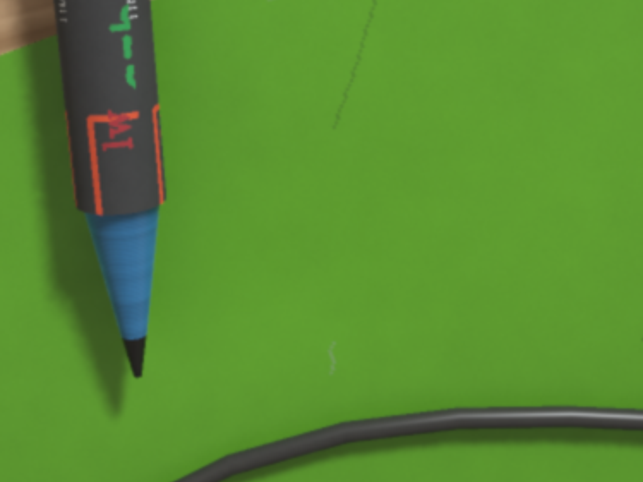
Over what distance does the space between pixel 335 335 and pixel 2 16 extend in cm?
9.8

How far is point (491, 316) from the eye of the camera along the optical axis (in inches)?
9.56

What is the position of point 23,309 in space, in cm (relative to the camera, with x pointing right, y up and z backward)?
(-6.5, -1.5, -23.8)

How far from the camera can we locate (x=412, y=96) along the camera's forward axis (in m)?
0.226

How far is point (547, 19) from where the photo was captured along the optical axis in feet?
0.726

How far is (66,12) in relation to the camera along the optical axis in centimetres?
20.1

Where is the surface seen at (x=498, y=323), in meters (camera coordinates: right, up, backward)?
(0.039, -0.018, -0.243)

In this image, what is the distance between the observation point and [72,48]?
20.3 cm

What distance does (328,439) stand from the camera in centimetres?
24.6

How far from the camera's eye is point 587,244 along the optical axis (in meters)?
0.238

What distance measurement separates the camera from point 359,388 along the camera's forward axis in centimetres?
24.8
